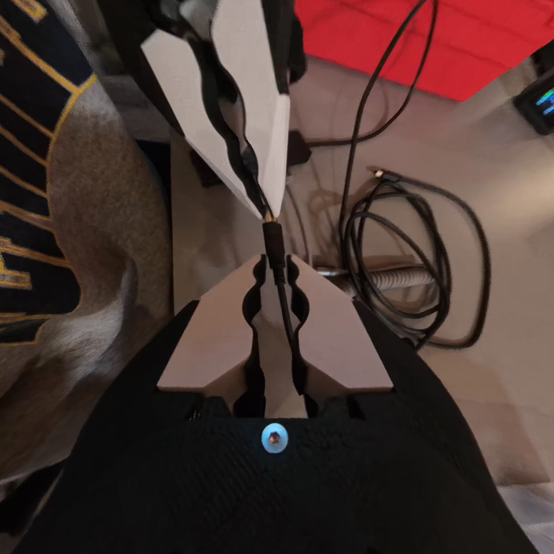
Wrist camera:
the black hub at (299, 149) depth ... 221 mm
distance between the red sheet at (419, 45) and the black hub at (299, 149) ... 182 mm
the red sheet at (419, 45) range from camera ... 247 mm
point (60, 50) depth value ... 162 mm
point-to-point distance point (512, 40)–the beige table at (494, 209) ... 175 mm
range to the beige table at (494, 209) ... 303 mm
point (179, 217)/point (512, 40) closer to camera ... point (179, 217)
